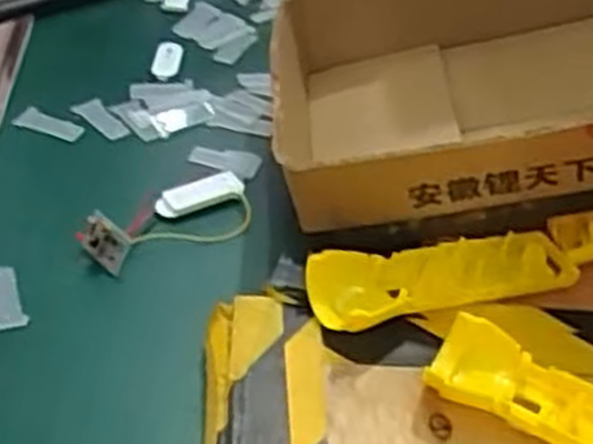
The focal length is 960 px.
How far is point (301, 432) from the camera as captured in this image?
47.9cm

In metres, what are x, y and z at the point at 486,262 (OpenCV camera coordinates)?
(0.113, 0.024, 0.579)

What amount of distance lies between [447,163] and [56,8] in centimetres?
42.4

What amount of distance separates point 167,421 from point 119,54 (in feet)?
1.205

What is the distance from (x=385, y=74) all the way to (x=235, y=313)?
0.253 meters

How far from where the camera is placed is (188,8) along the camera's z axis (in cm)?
83.7

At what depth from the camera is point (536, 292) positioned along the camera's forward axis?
1.896 feet

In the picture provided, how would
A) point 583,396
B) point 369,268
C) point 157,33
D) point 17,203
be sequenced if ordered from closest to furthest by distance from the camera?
point 583,396 < point 369,268 < point 17,203 < point 157,33

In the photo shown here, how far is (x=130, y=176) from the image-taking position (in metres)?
0.649

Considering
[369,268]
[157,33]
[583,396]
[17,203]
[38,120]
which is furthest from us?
[157,33]

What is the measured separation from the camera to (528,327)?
0.557m

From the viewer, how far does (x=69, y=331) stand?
0.546 meters

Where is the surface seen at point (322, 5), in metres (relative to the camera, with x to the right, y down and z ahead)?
(0.019, -0.160, 0.715)

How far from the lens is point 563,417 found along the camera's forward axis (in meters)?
0.496

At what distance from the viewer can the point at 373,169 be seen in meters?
0.531

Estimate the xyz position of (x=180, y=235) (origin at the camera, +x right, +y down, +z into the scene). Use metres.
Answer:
(-0.073, 0.008, 0.603)

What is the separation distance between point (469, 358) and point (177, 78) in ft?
1.138

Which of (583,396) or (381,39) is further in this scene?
(381,39)

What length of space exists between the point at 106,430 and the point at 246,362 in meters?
0.082

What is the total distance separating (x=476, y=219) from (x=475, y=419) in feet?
0.411

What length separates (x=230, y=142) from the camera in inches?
27.02

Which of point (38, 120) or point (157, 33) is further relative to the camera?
point (157, 33)

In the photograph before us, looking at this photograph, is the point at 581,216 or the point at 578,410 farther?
the point at 581,216
